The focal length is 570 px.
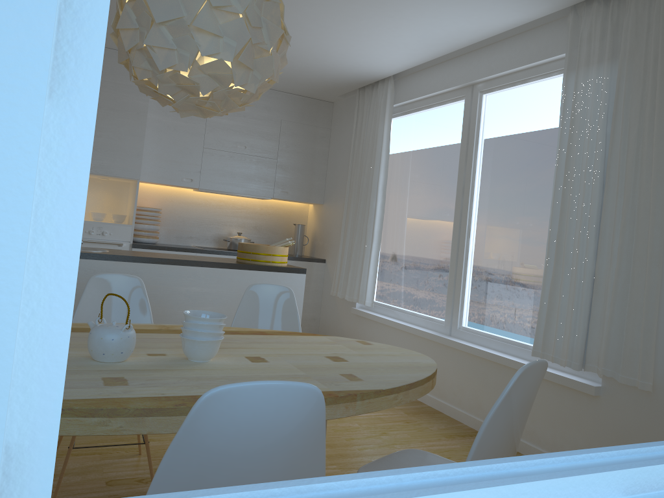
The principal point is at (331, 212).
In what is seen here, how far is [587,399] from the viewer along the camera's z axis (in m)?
3.13

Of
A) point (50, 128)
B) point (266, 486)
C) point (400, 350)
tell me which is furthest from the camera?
point (400, 350)

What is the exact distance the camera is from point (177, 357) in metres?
1.98

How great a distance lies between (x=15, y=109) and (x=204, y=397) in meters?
0.85

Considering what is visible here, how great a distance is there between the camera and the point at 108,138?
5225 mm

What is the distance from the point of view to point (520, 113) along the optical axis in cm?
396

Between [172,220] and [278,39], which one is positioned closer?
[278,39]

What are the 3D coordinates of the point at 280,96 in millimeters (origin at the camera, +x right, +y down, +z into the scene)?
(-555, -1254, 6178)

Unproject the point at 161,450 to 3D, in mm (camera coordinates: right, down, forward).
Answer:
(-890, 1238, 2991)

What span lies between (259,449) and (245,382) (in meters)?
0.15

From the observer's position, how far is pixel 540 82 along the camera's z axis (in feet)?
12.5

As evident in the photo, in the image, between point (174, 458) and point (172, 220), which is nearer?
point (174, 458)

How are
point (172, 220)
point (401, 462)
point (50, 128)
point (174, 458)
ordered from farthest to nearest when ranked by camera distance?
1. point (172, 220)
2. point (401, 462)
3. point (174, 458)
4. point (50, 128)

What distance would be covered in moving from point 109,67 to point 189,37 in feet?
12.5

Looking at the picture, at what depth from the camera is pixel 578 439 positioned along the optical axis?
3.16 m

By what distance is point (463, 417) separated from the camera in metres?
3.99

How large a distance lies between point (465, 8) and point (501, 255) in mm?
1657

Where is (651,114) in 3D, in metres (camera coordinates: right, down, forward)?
(1.62, -0.50, 2.91)

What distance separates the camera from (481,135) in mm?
4296

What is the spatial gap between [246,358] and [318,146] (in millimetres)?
4502

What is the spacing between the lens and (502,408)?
1.54 metres

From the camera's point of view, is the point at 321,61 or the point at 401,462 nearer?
the point at 401,462

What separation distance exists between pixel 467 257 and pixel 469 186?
0.53 meters
